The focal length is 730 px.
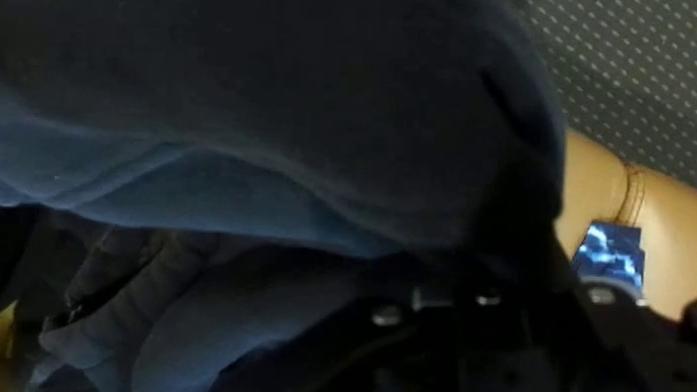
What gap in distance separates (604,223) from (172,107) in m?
0.792

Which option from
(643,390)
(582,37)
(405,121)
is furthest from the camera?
(582,37)

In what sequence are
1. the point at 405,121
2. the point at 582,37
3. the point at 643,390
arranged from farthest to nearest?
the point at 582,37, the point at 405,121, the point at 643,390

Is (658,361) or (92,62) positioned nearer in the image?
(658,361)

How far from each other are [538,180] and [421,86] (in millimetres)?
31

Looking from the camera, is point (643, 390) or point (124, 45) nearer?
point (643, 390)

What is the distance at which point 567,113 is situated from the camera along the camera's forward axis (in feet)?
4.403

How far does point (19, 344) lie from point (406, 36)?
65.2 centimetres

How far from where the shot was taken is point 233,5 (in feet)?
0.464

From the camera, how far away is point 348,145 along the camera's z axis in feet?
0.456

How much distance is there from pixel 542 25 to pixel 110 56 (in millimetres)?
1282

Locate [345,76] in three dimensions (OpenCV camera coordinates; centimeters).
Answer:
(0.0, -2.3, 13.9)

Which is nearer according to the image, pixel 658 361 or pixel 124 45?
pixel 658 361

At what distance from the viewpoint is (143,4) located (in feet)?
0.473

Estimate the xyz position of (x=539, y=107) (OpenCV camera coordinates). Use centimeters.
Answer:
(3.9, -1.8, 14.6)

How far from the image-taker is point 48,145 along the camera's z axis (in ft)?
0.514

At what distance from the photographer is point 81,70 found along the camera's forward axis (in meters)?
0.148

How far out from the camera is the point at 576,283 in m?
0.134

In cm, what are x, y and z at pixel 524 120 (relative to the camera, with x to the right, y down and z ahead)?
(3.6, -1.5, 14.5)

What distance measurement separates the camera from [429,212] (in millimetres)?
143

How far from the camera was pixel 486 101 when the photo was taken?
0.462ft

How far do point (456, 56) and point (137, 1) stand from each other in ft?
0.208
